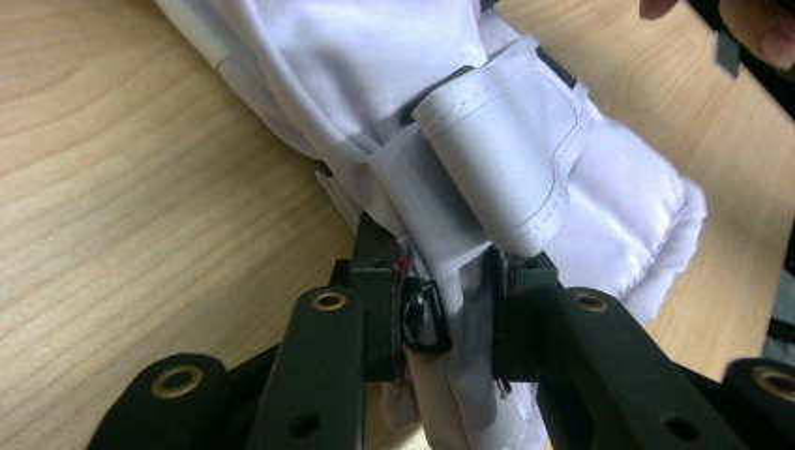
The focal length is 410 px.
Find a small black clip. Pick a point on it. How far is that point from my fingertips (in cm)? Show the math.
Where the fingertips would meet: pixel (432, 252), depth ≈ 11.4 cm
Small black clip: pixel (420, 299), depth ≈ 8.5 cm
Forward = object depth − fingertip depth = 8.5 − 11.4 = -2.9 cm
Right of the fingertips ≈ -0.5 cm
Down from the fingertips ≈ 0.8 cm
Straight-line distance = √(forward² + right² + down²) = √((-2.9)² + (-0.5)² + 0.8²) = 3.0 cm
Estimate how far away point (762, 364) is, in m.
0.063
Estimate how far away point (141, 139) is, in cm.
11.9
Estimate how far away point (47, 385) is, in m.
0.091
